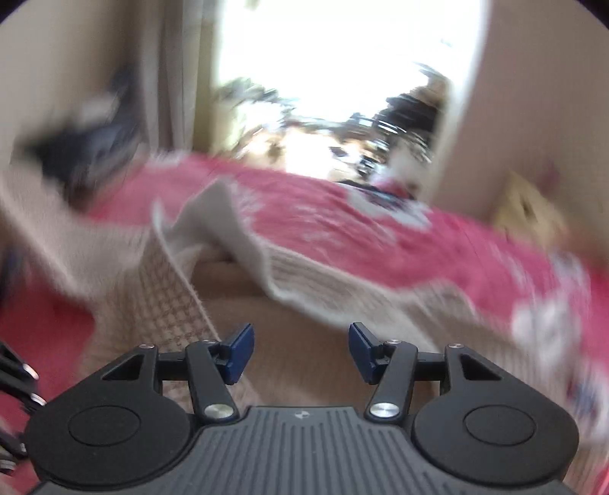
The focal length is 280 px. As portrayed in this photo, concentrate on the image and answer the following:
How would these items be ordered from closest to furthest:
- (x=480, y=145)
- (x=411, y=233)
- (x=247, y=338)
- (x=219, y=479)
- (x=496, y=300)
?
(x=219, y=479)
(x=247, y=338)
(x=496, y=300)
(x=411, y=233)
(x=480, y=145)

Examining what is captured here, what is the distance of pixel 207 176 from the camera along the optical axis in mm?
517

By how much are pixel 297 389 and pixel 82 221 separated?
16.47 inches

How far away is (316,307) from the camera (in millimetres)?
274

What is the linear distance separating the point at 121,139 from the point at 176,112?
105.9cm

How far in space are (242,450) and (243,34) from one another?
8.072 ft

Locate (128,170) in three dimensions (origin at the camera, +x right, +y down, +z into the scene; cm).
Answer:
(-37.8, -19.7, 50.8)

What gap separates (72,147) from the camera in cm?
37.5

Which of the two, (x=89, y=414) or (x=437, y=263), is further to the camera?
(x=437, y=263)

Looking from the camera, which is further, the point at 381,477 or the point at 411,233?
the point at 411,233

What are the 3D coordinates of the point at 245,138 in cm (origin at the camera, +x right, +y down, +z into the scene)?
(-47.9, -102.2, 216.8)

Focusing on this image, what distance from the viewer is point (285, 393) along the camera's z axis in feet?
0.70

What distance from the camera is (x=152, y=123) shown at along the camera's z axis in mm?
1270

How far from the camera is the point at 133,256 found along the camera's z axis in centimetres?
30.6

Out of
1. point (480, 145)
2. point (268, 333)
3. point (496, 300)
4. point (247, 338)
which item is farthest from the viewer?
point (480, 145)

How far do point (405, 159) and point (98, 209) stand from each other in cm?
160.1

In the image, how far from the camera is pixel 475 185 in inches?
49.17

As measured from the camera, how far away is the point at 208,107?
1.61 meters

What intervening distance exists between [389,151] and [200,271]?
1.69 metres

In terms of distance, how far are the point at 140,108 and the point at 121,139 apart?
3.129 feet

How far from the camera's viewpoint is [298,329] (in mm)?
263

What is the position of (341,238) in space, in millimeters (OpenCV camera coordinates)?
(58, -34, 418)

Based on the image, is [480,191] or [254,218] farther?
[480,191]
